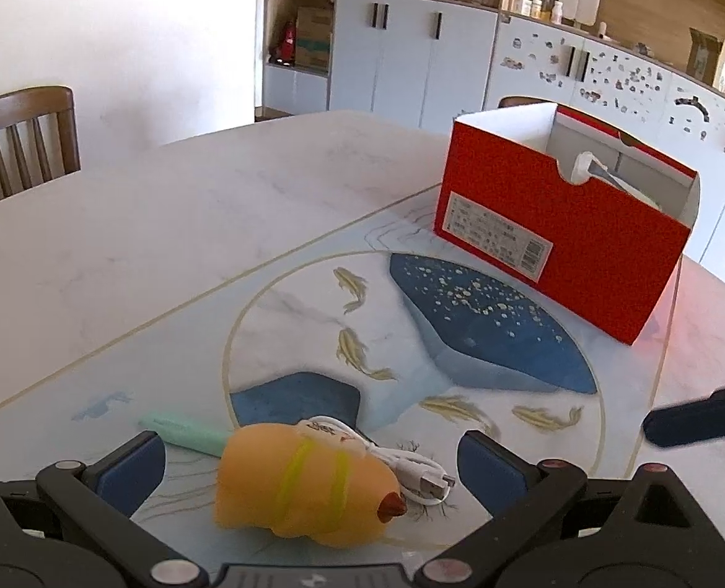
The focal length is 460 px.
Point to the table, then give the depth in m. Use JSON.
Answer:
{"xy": [68, 258], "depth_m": 0.325}

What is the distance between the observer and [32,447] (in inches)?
7.52

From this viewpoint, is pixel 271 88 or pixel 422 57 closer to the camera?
pixel 422 57

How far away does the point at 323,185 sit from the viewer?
1.562 ft

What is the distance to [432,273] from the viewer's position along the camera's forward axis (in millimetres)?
367

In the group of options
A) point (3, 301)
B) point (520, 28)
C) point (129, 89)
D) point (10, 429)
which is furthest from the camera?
point (520, 28)

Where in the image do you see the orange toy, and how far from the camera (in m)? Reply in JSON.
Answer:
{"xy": [308, 494], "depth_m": 0.162}

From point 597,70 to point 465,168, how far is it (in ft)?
5.898

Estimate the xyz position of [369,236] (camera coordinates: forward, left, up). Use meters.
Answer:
(0.399, -0.006, 0.049)

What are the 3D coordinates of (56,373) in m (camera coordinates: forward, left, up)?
(0.233, 0.182, -0.045)

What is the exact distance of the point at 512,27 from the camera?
70.67 inches

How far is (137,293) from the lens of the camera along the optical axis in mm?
302

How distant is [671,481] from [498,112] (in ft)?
1.324

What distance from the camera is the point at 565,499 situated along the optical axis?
0.079 metres

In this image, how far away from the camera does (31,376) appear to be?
22.8 centimetres

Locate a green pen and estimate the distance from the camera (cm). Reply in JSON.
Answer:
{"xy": [184, 432], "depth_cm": 21.6}

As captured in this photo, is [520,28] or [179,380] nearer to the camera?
[179,380]

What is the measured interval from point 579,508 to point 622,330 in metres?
0.289

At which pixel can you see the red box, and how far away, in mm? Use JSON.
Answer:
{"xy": [553, 246], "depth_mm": 345}

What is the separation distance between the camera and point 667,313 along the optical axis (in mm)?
380

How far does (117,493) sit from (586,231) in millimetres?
333

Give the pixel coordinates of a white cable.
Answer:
[403, 462]
